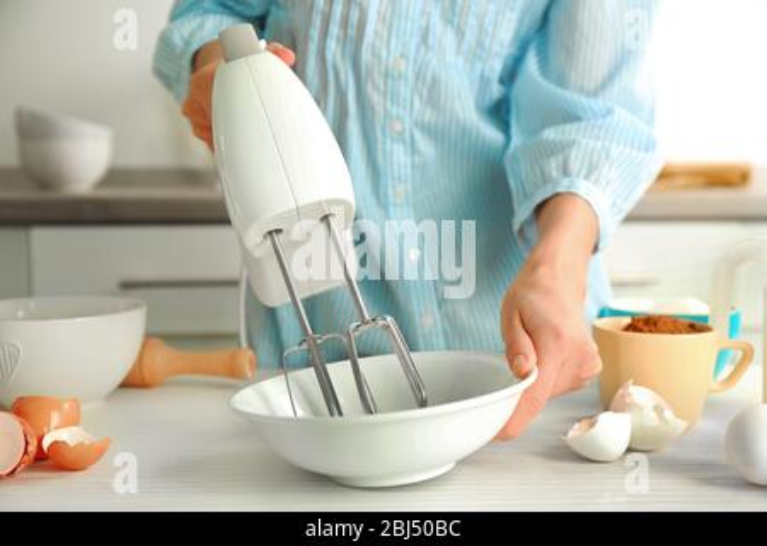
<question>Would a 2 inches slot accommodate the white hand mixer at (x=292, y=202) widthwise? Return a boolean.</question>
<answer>false</answer>
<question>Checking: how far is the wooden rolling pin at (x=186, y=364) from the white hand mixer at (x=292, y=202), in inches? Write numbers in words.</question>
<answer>fourteen inches</answer>
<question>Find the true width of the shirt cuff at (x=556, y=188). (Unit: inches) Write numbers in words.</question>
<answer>three inches</answer>
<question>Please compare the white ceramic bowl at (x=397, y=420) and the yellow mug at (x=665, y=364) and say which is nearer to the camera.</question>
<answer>the white ceramic bowl</answer>
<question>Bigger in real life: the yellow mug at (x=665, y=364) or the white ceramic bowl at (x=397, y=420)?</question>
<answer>the white ceramic bowl</answer>
